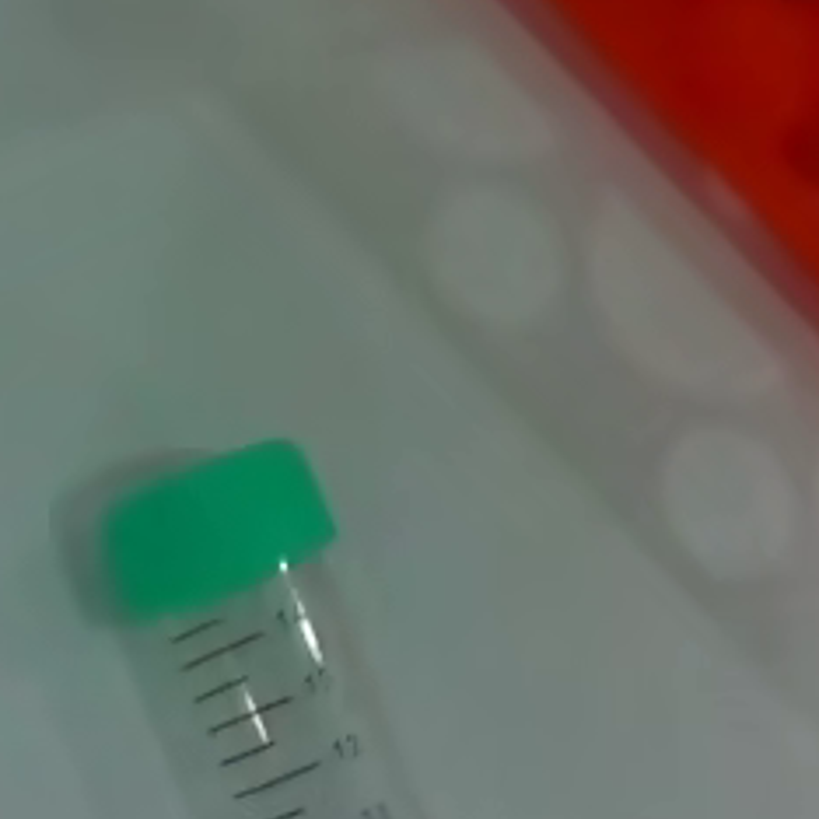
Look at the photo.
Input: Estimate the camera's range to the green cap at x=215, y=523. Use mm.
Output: 185 millimeters.
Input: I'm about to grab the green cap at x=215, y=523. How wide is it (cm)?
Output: 1.2 centimeters.
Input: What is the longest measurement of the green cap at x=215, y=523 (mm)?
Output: 20 millimeters.
